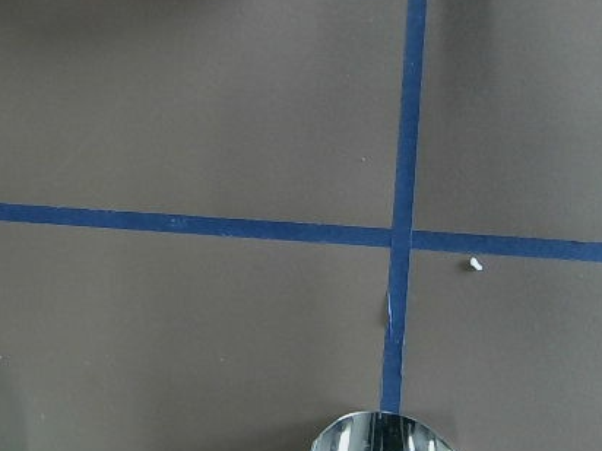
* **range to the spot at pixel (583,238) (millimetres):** 350
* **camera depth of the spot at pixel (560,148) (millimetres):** 356
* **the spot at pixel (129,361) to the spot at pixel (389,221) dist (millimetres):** 158
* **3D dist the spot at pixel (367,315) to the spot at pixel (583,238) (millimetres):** 116
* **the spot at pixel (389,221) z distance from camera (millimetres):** 358
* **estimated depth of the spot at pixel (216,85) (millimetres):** 374
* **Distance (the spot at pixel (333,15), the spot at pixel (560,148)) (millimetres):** 139
